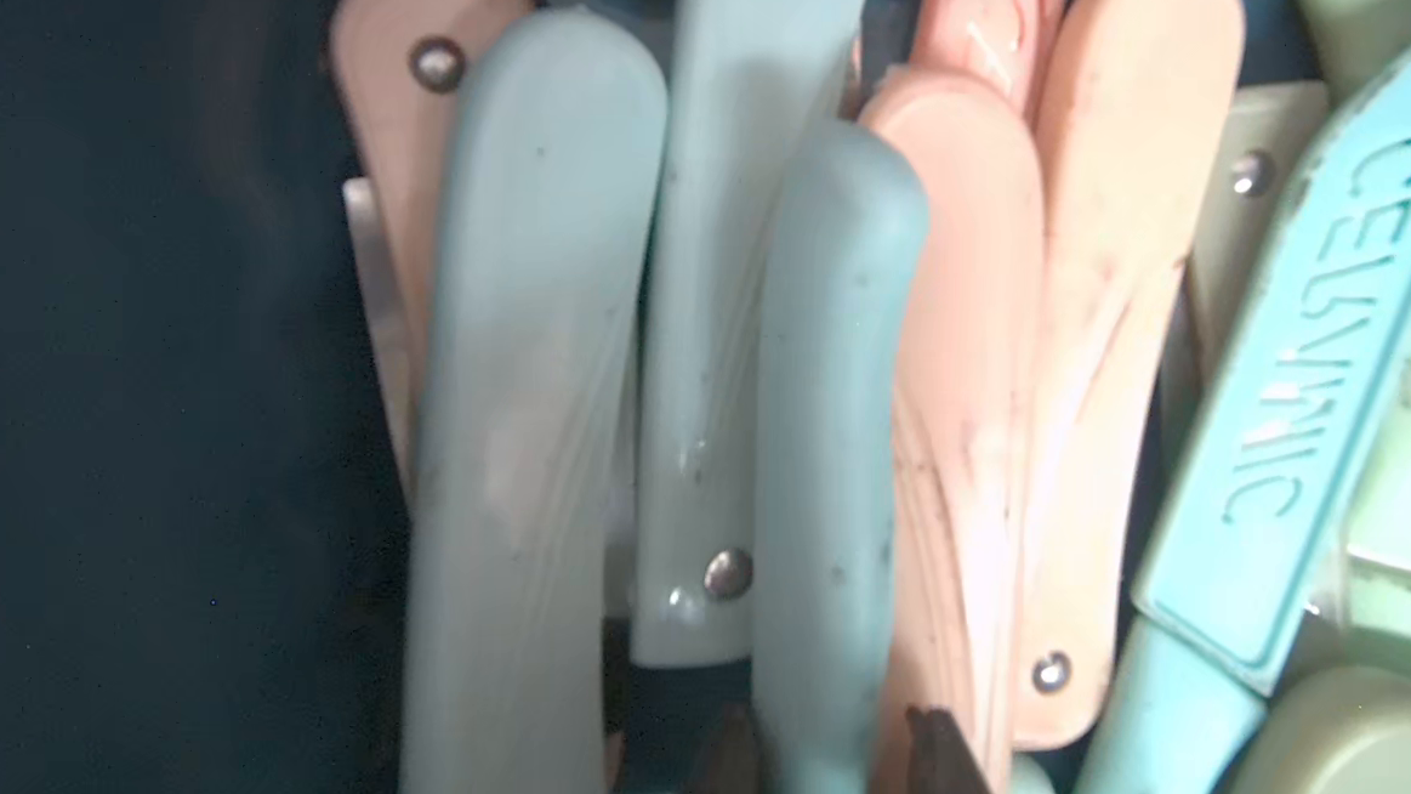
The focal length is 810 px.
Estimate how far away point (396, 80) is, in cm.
8.5
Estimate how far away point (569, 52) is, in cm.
8.3
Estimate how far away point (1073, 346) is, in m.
0.099
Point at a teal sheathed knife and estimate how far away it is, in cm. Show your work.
Position in the image: (1286, 427)
Edge pixels: (1186, 445), (1344, 508)
Size in pixels = sqrt((1344 - 1186)**2 + (508 - 445)**2) = 170 px
Physical size ~ 2.0 cm
Depth = focal length * physical size / size in pixels = 810 * 2.0 / 170 = 9.5 cm
